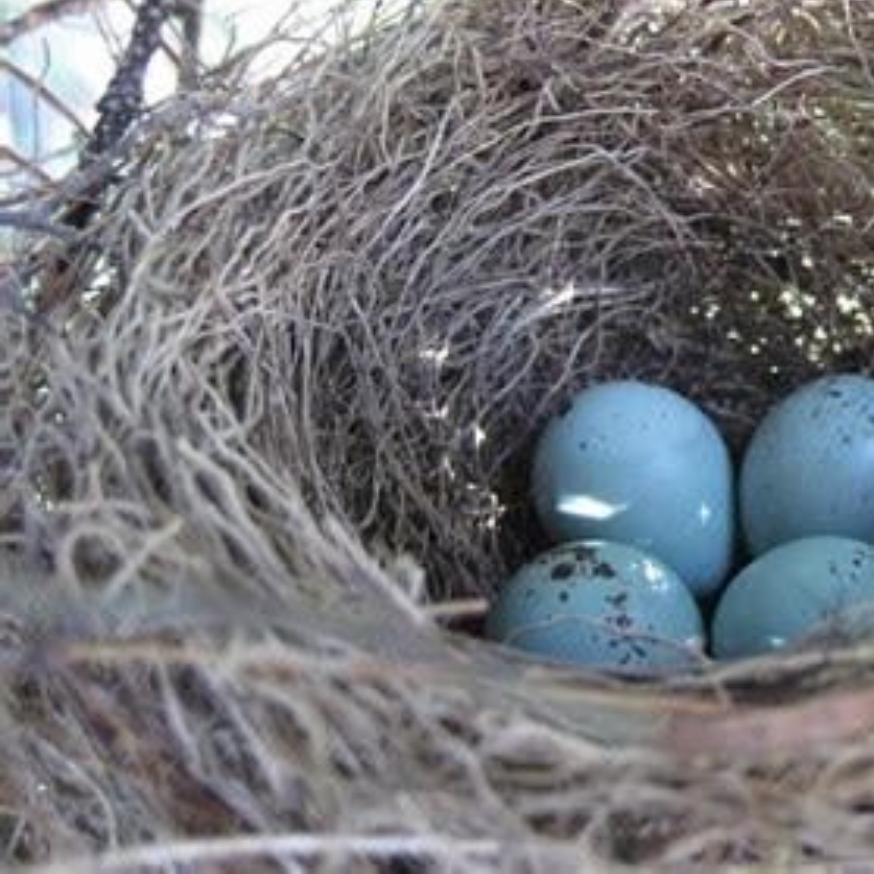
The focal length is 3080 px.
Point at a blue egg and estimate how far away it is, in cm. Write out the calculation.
Location: (640, 480)
Endpoints: (552, 421), (731, 543)
Apparent size = sqrt((731 - 552)^2 + (543 - 421)^2) = 217 px
Actual size ≈ 2.1 cm
Depth = focal length * actual size / apparent size = 3080 * 2.1 / 217 = 29.8 cm
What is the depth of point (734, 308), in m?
0.319
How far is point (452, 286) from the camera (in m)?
0.301
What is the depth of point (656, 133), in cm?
30.5
